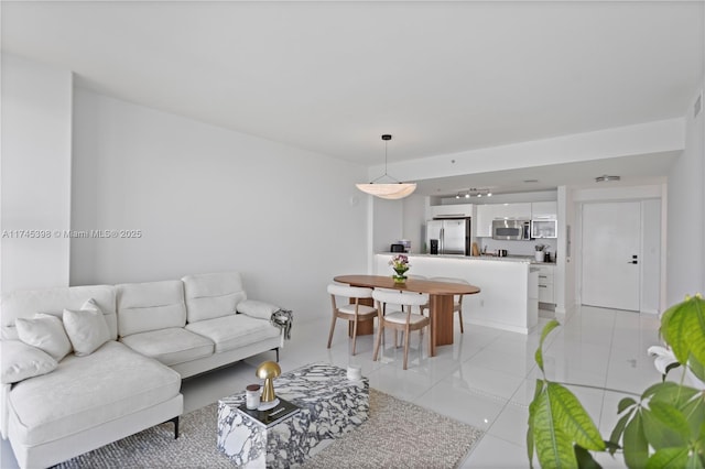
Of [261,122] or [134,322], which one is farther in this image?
[261,122]

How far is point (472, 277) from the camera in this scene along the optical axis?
19.0 ft

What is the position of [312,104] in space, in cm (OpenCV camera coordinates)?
(-40, -129, 355)

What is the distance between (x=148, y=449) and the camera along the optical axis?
225 cm

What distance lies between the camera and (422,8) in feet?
6.72

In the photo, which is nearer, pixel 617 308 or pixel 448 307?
pixel 448 307

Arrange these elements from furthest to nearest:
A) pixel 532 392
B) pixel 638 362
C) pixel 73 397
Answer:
pixel 638 362 → pixel 532 392 → pixel 73 397

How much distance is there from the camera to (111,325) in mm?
3059

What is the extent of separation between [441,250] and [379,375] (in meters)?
4.77

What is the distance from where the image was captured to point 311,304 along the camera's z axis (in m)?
5.52

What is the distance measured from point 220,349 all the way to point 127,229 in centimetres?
159

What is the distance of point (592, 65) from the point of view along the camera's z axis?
2.68m

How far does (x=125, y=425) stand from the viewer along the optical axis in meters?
2.13

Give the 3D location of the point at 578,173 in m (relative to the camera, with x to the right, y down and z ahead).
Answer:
(3.26, -0.88, 5.18)

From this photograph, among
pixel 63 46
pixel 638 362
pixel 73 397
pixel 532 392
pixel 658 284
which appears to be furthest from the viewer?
pixel 658 284

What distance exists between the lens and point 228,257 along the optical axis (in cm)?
446

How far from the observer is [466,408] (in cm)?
282

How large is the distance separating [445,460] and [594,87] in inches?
123

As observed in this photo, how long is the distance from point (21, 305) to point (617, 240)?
852cm

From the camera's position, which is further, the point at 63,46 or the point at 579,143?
the point at 579,143

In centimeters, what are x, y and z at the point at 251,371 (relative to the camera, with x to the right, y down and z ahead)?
(-99, 135, 354)

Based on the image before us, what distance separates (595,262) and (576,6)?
636 centimetres

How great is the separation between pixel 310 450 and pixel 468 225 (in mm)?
6330
